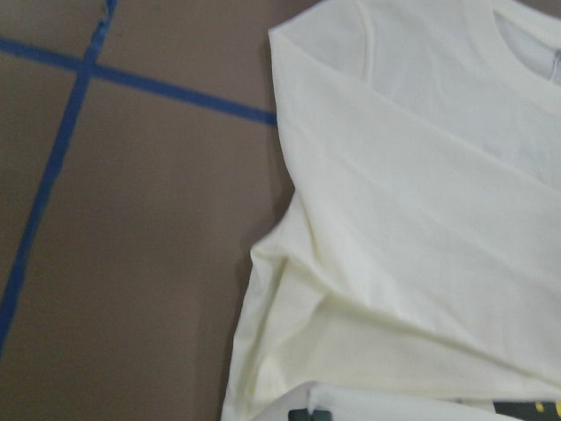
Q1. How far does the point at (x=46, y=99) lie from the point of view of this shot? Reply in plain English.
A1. Seen from the camera, the point at (x=46, y=99) lies at a depth of 29.0 centimeters.

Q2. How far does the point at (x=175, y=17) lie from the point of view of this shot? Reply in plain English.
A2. Seen from the camera, the point at (x=175, y=17) lies at a depth of 31.7 centimeters.

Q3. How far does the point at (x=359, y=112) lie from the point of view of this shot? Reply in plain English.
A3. Seen from the camera, the point at (x=359, y=112) lies at a depth of 32.0 centimeters.

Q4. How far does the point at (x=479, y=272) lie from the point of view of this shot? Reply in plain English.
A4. Seen from the camera, the point at (x=479, y=272) lies at a depth of 30.8 centimeters.

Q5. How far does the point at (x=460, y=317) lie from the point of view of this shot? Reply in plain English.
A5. Seen from the camera, the point at (x=460, y=317) lies at a depth of 29.9 centimeters.

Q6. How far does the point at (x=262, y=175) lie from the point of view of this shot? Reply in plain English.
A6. Seen from the camera, the point at (x=262, y=175) lies at a depth of 29.9 centimeters.

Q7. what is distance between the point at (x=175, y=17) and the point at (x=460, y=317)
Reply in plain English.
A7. The distance separating the point at (x=175, y=17) and the point at (x=460, y=317) is roughly 31.0 centimeters.

